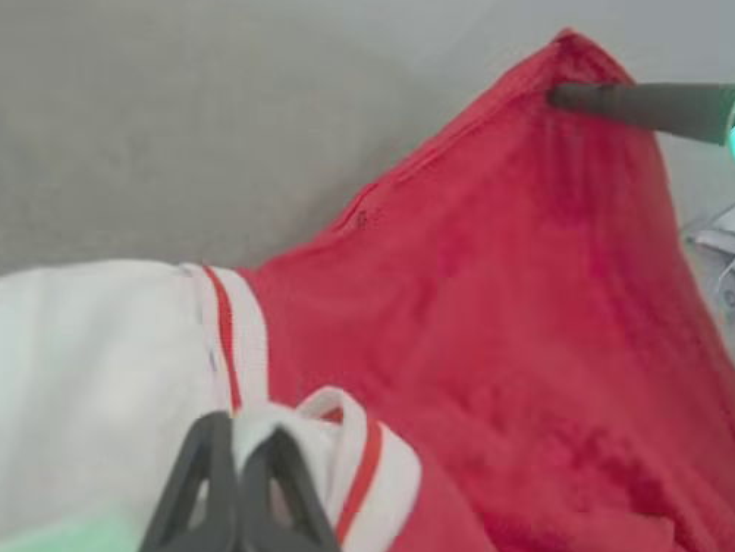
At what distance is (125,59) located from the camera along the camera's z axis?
33.7 centimetres

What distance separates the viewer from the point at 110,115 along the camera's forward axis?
29.4cm

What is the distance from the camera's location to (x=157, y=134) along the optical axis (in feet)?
1.013

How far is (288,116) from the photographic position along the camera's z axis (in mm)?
385

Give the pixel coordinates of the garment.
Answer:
(558,394)

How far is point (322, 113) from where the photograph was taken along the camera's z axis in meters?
0.392

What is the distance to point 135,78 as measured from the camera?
32.9cm
